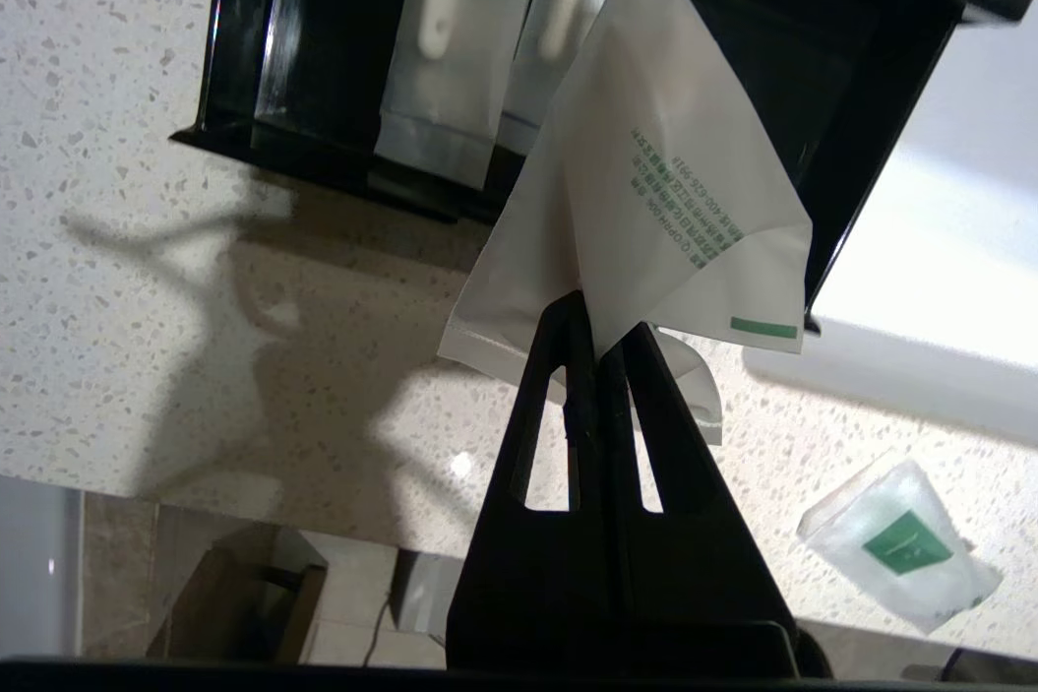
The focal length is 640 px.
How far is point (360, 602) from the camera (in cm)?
135.2
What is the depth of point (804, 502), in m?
0.32
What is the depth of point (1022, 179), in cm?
27.4
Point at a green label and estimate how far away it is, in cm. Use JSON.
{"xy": [905, 545], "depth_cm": 30.9}
